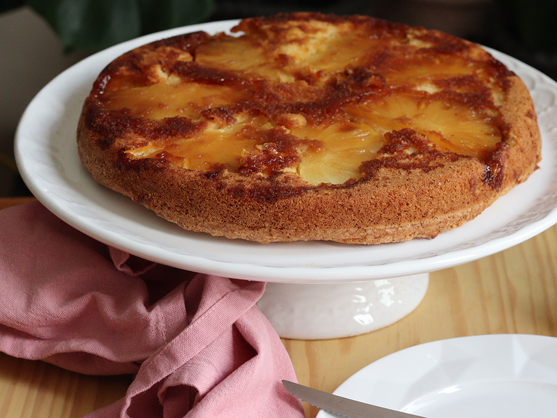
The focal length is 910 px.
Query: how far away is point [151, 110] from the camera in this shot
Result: approximately 49.8 centimetres
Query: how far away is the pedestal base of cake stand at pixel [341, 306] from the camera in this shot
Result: approximately 47.7 centimetres
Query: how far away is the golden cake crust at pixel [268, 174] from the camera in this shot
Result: approximately 45.3 centimetres
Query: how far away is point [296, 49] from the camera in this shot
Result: approximately 56.2 centimetres
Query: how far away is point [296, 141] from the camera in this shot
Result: approximately 46.8 centimetres
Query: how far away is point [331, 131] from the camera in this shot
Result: approximately 48.1 centimetres
